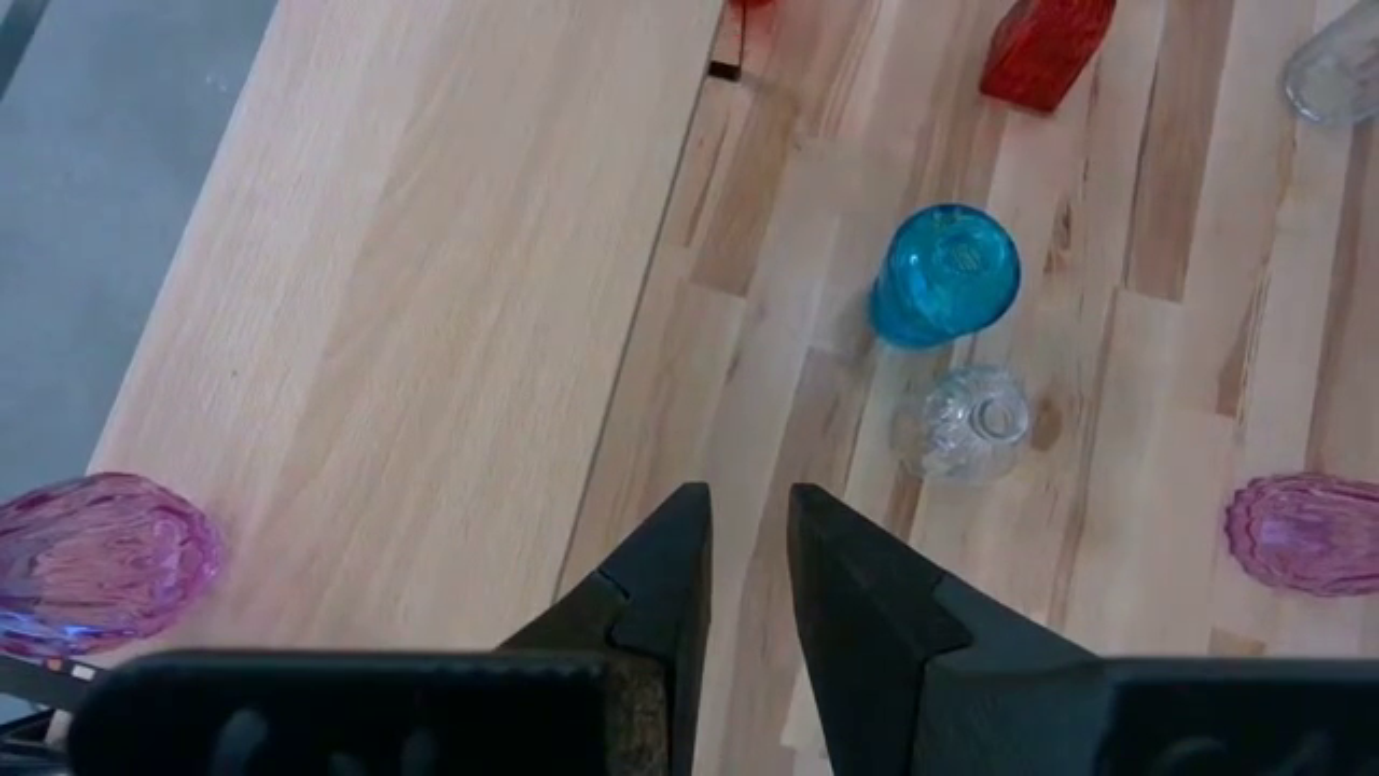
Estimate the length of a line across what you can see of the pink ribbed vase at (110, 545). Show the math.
Physical size ≈ 5.7 cm
Edge pixels: (110, 475), (110, 647)
Size in pixels = 647 − 475 = 172 px
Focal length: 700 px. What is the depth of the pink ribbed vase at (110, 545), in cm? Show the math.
Depth = focal length × physical size ÷ size in pixels = 700 × 5.7 ÷ 172 = 23.2 cm
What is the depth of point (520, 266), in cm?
29.2
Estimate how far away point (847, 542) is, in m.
0.082
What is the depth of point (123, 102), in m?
1.375
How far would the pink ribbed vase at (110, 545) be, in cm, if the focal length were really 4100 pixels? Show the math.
Depth = focal length × physical size ÷ size in pixels = 4100 × 5.7 ÷ 172 = 135.9 cm
